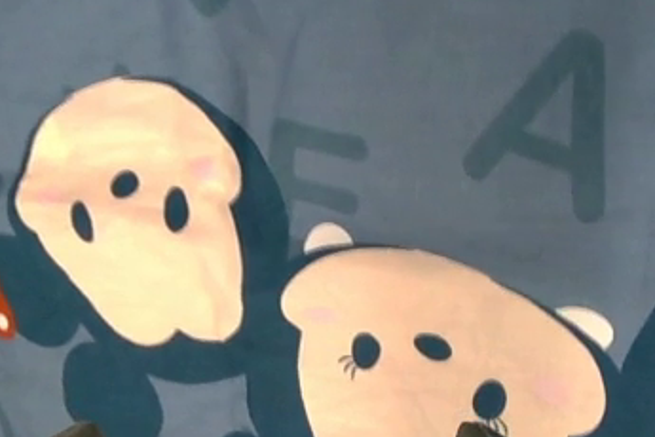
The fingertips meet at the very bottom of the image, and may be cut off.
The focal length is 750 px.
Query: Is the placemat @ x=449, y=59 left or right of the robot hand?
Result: right
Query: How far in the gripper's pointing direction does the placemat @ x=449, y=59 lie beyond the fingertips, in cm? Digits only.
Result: 15.6
